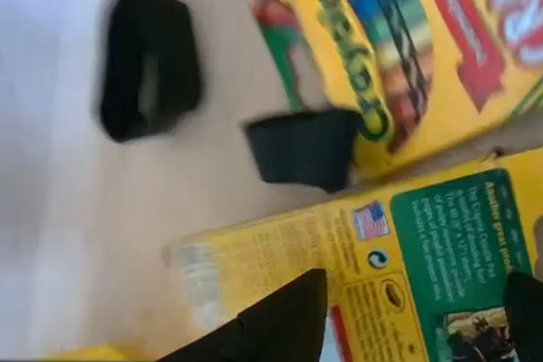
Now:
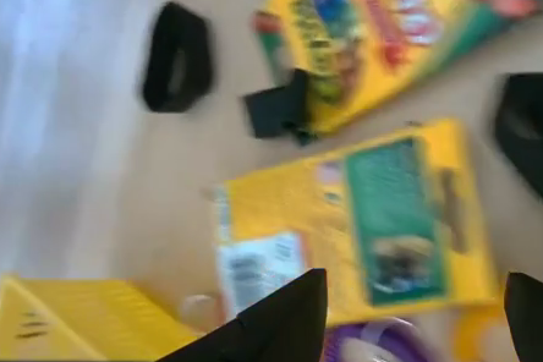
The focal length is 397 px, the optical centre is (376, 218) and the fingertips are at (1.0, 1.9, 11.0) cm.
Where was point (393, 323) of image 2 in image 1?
out of view
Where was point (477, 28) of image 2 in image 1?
out of view
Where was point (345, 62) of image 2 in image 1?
[398, 82]
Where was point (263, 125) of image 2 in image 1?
[275, 170]
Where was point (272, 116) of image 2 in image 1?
[293, 161]
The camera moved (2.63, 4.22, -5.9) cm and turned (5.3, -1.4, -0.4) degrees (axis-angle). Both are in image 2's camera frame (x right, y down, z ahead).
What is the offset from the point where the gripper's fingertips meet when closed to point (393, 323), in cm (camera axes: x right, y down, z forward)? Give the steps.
Match in image 1: out of view, so can't triangulate
Depth ≈ 18.4 cm
Right of the camera = (x - centre x) × depth / focal length = (393 - 376) × 18.4 / 397 = 0.8 cm
Down from the camera = (y - centre y) × depth / focal length = (323 - 218) × 18.4 / 397 = 4.9 cm
Offset = (right, down, depth) - fingertips = (0.8, 4.9, 18.4) - (1.0, 1.9, 11.0) = (-0.2, 3.0, 7.4) cm
Between the fingers? no
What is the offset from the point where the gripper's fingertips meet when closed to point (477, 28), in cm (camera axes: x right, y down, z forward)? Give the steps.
Match in image 1: out of view, so can't triangulate
Depth ≈ 15.5 cm
Right of the camera = (x - centre x) × depth / focal length = (477 - 376) × 15.5 / 397 = 3.9 cm
Down from the camera = (y - centre y) × depth / focal length = (28 - 218) × 15.5 / 397 = -7.4 cm
Offset = (right, down, depth) - fingertips = (3.9, -7.4, 15.5) - (1.0, 1.9, 11.0) = (2.9, -9.3, 4.5) cm
Between the fingers? no
